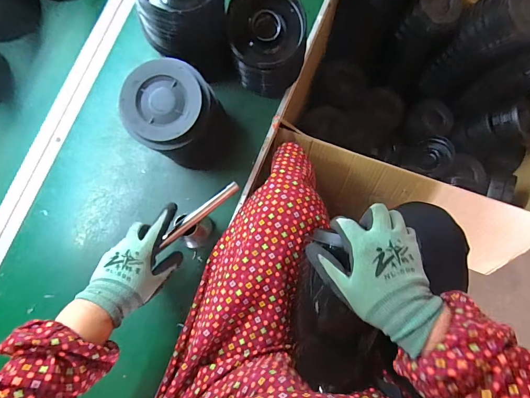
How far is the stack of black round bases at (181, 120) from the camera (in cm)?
49.5
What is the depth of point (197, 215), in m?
0.482
